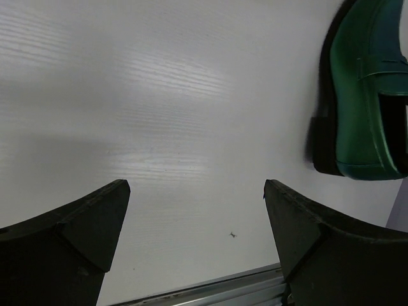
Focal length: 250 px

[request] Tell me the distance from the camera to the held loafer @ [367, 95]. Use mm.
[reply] 313
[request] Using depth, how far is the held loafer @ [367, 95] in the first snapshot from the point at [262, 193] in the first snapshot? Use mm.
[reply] 187
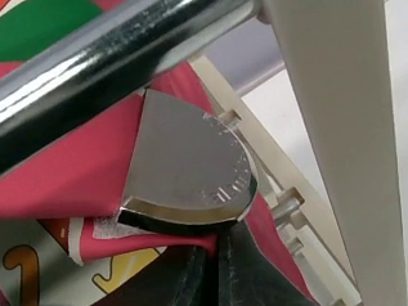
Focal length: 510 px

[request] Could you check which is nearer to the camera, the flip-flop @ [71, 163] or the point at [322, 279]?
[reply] flip-flop @ [71, 163]
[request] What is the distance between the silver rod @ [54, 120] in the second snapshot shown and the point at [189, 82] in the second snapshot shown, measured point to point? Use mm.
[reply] 87
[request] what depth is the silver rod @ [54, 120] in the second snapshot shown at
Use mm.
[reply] 68
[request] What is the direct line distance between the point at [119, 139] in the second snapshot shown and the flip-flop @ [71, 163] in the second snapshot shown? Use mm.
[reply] 13
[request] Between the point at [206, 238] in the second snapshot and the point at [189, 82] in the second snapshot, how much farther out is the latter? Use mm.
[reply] 37
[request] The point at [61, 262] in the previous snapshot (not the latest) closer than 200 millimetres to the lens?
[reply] Yes.
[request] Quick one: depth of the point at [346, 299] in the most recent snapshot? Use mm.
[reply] 351
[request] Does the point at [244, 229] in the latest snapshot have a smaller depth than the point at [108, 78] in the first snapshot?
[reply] Yes.
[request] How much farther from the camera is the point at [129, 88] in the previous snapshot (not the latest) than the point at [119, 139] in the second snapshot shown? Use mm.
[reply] 112
